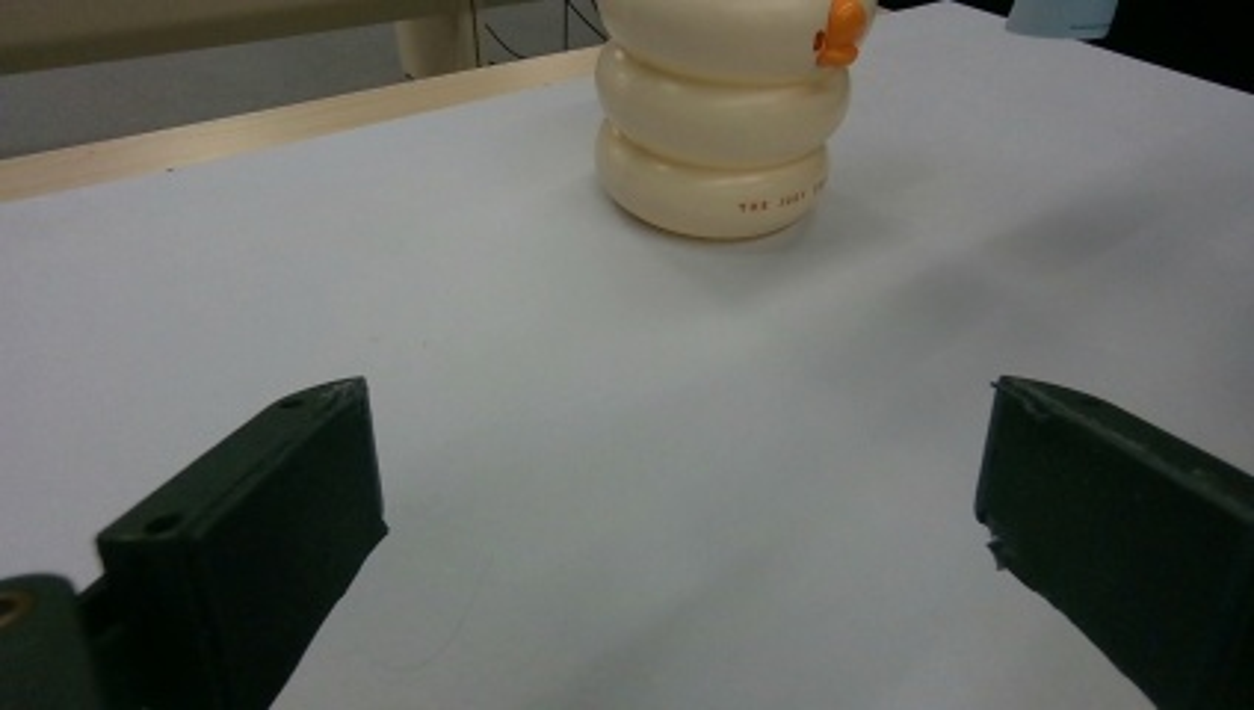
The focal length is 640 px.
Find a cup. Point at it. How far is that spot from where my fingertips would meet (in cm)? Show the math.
Where the fingertips would meet: at (681, 397), depth ~ 11.4 cm
Cup: at (726, 134), depth ~ 23.3 cm
Forward = object depth - fingertip depth = 23.3 - 11.4 = 11.9 cm
Right of the fingertips ~ 2.7 cm
Down from the fingertips ~ -8.8 cm
Distance = sqrt(forward**2 + right**2 + down**2) = sqrt(11.9**2 + 2.7**2 + (-8.8)**2) = 15.0 cm
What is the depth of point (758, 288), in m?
0.255
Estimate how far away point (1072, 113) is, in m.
0.392
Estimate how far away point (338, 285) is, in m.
0.243
